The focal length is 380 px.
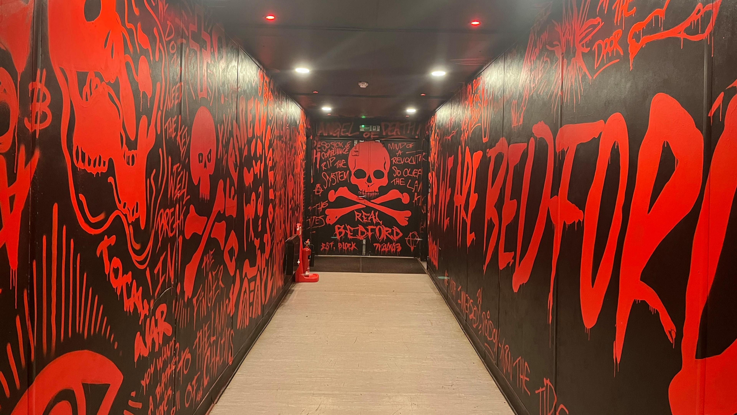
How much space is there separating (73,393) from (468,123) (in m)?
3.60

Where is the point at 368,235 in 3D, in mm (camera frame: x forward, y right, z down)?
(7352, -2, 528)

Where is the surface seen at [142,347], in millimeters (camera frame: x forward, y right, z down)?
(1616, -953, 591)

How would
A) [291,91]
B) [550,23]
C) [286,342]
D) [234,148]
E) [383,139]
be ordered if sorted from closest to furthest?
[550,23]
[234,148]
[286,342]
[291,91]
[383,139]

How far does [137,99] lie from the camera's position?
5.06ft

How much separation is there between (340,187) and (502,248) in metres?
4.77

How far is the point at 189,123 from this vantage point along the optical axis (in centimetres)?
205

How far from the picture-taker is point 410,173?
725 centimetres

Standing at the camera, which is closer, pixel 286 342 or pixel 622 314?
pixel 622 314

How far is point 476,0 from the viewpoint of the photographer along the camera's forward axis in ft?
7.32

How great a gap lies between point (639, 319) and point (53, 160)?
1909 millimetres

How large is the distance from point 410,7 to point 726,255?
204 cm

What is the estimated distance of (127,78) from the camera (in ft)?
4.83

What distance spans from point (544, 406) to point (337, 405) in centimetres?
123

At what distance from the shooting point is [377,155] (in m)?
7.24

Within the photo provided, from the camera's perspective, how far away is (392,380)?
2.79 m

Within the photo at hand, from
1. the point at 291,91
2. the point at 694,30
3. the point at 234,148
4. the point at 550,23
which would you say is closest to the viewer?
the point at 694,30

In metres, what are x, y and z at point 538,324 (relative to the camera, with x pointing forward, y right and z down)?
(2.16, 0.96, 0.66)

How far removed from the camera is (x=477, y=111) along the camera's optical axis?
358cm

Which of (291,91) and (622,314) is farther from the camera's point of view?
(291,91)

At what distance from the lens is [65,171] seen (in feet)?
3.78

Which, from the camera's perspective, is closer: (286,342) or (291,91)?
(286,342)

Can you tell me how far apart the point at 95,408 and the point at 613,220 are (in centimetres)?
200
